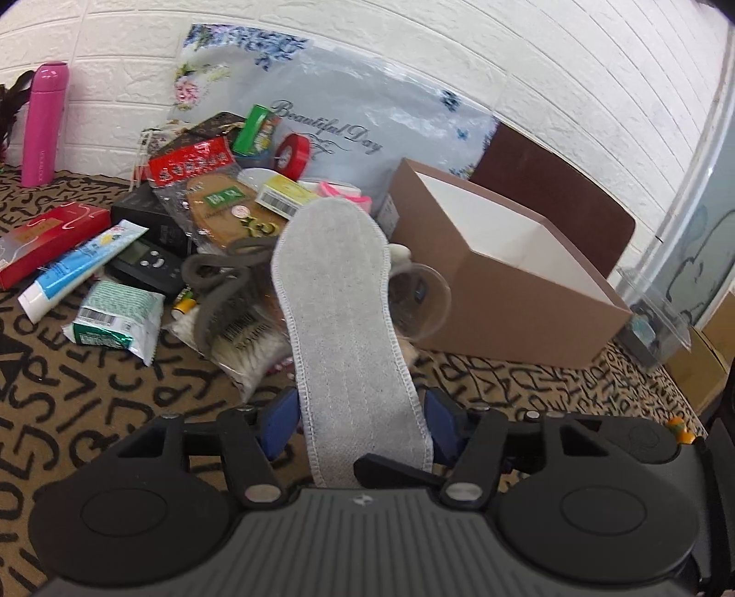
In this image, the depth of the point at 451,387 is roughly 0.301 m.
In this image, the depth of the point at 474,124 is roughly 0.442 m.
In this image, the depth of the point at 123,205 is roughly 0.265 m.
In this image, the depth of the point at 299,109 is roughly 0.404 m.
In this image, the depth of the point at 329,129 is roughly 0.430 m.
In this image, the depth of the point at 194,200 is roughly 0.282 m.
